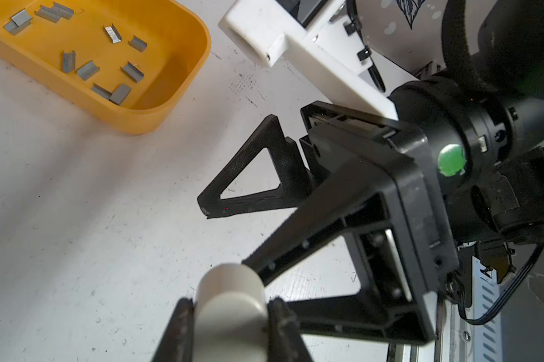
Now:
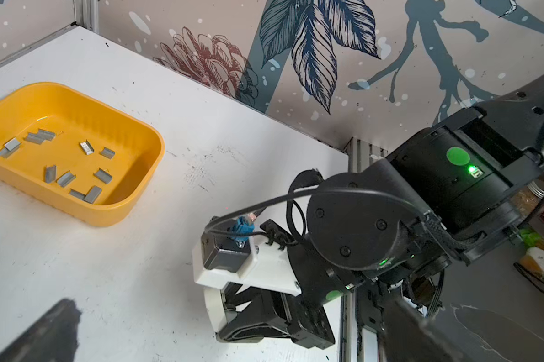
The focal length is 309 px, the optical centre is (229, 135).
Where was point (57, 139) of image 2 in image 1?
[77, 18]
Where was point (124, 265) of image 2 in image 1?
[156, 183]
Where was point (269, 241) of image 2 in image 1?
moved
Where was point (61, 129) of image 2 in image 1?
[81, 6]
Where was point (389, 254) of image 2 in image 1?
moved
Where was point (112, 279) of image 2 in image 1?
[142, 197]
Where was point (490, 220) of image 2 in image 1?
moved
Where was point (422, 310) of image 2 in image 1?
[491, 273]
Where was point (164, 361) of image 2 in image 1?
hidden
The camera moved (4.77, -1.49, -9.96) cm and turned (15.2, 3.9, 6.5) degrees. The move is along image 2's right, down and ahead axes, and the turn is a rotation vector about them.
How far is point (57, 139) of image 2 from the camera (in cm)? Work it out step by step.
Same point in image 1: (77, 18)
Lens distortion: small, but non-square pixels can throw off triangulation
Depth by eye ≈ 51.0 cm
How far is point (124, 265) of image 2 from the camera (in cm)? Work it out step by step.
Same point in image 1: (156, 183)
Lens distortion: small, but non-square pixels can throw off triangulation
Depth by eye ≈ 41.0 cm
